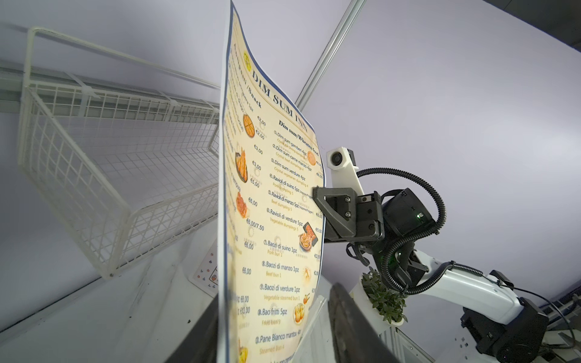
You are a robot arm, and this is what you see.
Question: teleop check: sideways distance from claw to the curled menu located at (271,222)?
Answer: left by 1.5 cm

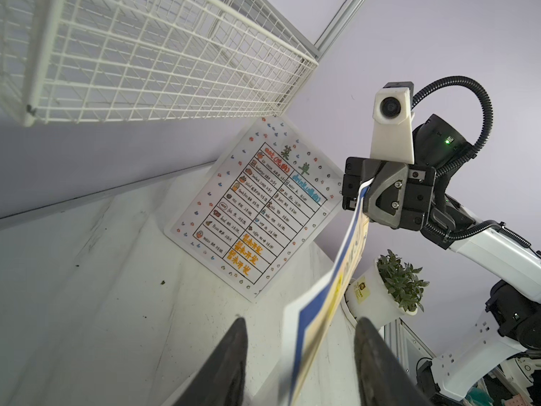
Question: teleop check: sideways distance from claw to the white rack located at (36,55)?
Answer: left by 9.7 cm

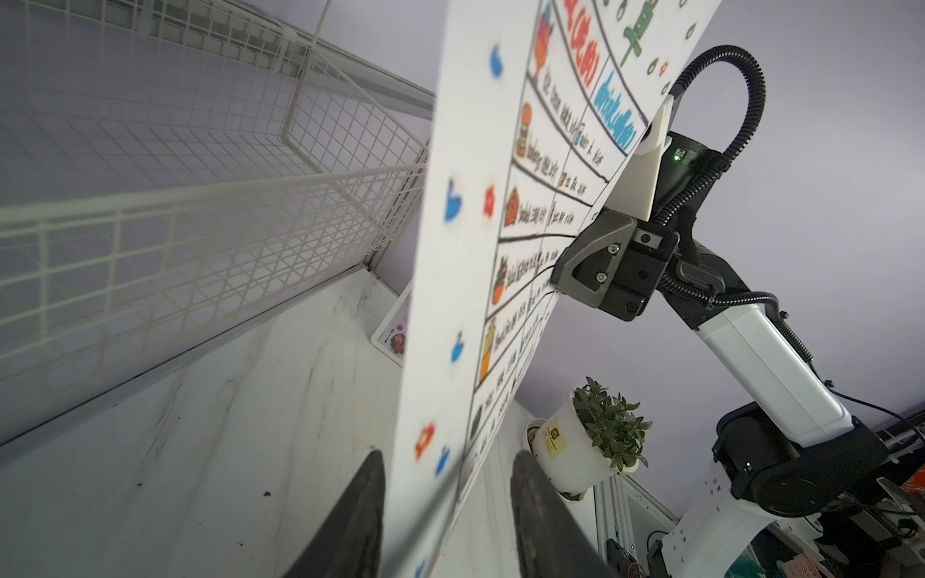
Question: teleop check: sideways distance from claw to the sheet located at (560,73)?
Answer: right by 2.4 cm

